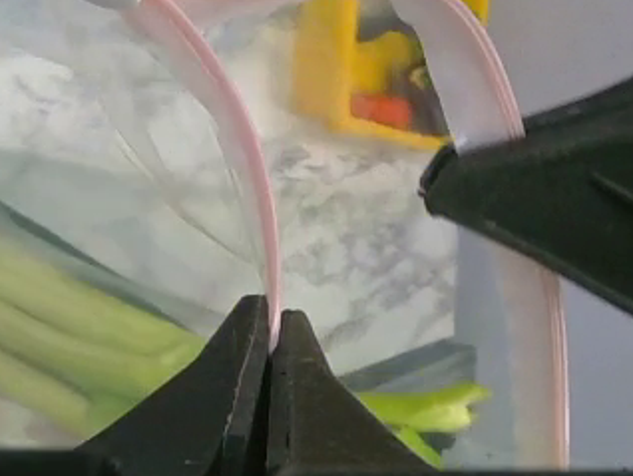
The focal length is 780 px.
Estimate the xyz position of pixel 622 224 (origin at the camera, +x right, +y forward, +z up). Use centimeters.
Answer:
(7.1, 18.1, 0.3)

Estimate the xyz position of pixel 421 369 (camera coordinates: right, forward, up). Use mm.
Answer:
(117, 878, -147)

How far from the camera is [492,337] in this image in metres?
0.967

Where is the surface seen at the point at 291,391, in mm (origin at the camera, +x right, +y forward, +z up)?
(-3, 99, -19)

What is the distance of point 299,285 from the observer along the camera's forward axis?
2.232 feet

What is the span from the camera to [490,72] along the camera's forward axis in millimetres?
173

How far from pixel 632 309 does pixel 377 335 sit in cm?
61.6

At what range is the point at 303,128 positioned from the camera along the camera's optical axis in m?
0.667

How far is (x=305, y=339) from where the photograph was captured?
4.78 inches

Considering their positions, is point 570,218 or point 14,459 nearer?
point 14,459

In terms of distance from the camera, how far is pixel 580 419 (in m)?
0.888

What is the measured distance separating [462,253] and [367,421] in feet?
2.844

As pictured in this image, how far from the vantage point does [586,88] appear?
859 mm

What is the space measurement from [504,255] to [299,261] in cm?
49.1

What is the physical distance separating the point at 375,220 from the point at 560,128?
0.599m

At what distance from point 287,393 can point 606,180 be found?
0.353 ft

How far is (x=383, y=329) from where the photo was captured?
0.802 meters

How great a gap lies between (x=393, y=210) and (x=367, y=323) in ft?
0.390

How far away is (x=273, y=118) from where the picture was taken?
63.4 cm
